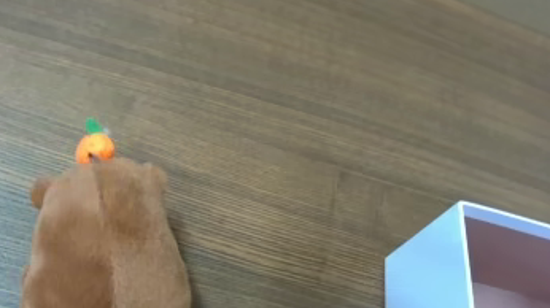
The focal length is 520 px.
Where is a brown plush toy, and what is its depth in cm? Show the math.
Position in the image: (104, 283)
Edges: (22, 279), (177, 250)
Size in pixels = √((177 − 22)² + (279 − 250)²) = 158 px
Real size ≈ 6.9 cm
Depth = focal length × real size ÷ size in pixels = 520 × 6.9 ÷ 158 = 22.7 cm
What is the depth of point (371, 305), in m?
0.346
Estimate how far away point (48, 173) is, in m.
0.330
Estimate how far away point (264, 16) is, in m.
0.467
